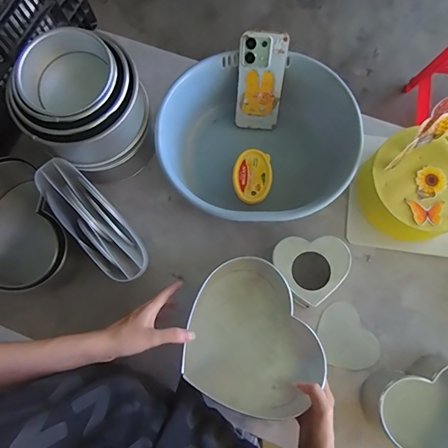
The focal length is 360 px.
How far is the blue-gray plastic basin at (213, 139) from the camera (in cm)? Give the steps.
Opposite edges: (154, 136), (363, 136)
Real span across the line of sight ≈ 36.3 cm
Apparent span = 363 - 154 = 209 px
Depth = focal length * real span / apparent span = 360 * 36.3 / 209 = 62.5 cm
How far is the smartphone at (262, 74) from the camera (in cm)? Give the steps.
Opposite edges: (266, 32), (258, 129)
Real span across the line of sight ≈ 16.8 cm
Apparent span = sqrt((266 - 258)^2 + (129 - 32)^2) = 97 px
Depth = focal length * real span / apparent span = 360 * 16.8 / 97 = 62.4 cm
